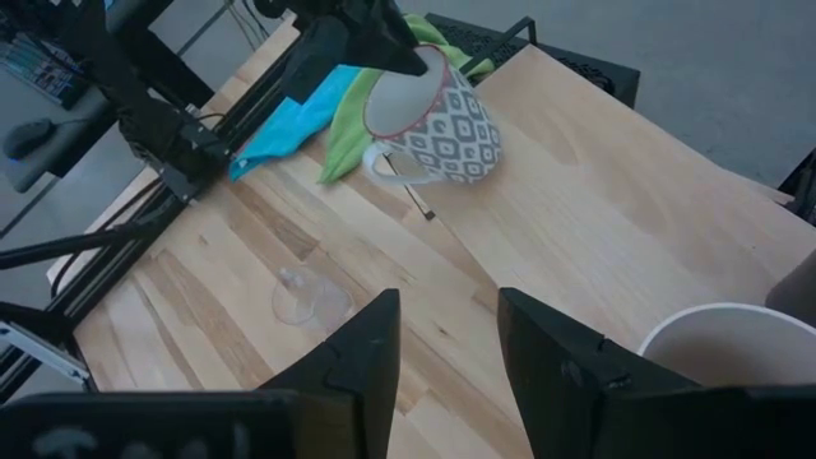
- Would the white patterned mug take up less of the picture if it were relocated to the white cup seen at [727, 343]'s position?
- no
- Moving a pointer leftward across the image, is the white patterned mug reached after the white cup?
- yes
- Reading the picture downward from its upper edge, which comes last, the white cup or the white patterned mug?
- the white cup
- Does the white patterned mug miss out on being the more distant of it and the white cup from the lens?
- no
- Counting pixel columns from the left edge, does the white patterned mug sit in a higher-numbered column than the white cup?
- no
